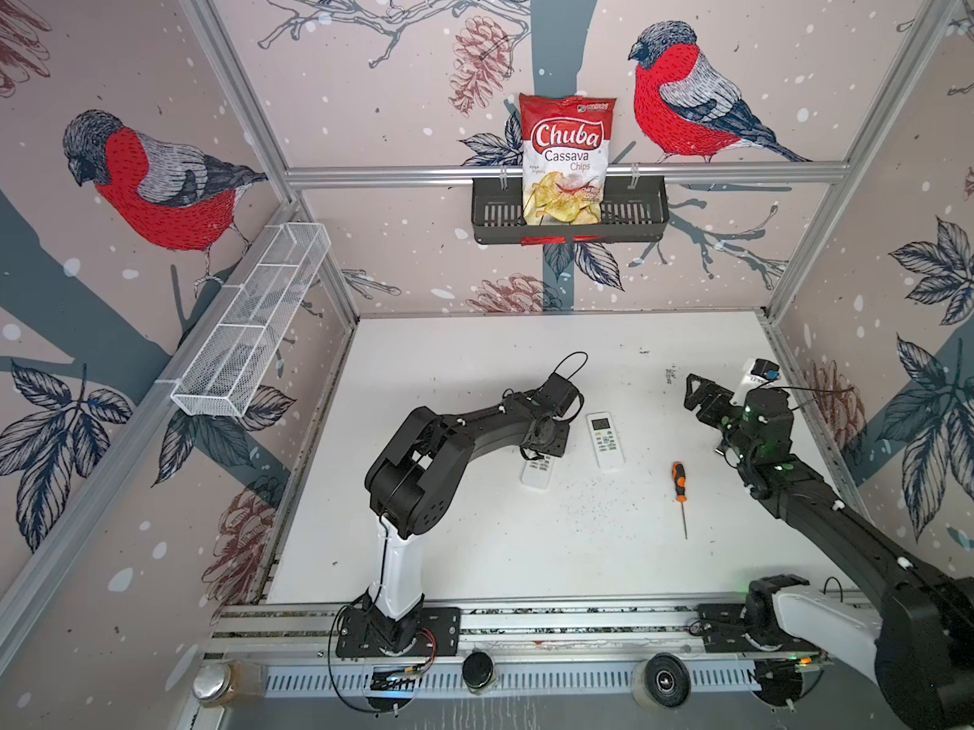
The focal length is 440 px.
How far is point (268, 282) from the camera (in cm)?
86.9
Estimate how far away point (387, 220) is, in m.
1.062
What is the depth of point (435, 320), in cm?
124.9
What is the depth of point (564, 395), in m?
0.804
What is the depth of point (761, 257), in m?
1.146
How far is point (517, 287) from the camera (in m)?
1.225
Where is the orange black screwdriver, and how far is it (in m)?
(678, 472), 0.913 m
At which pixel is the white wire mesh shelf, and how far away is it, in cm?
(223, 379), 70.7 cm
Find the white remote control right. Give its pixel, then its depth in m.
(609, 453), 0.949 m
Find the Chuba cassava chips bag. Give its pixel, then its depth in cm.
(564, 139), 84.1 cm
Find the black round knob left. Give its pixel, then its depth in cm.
(478, 670), 62.5 cm
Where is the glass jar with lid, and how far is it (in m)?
(215, 683), 0.614 m
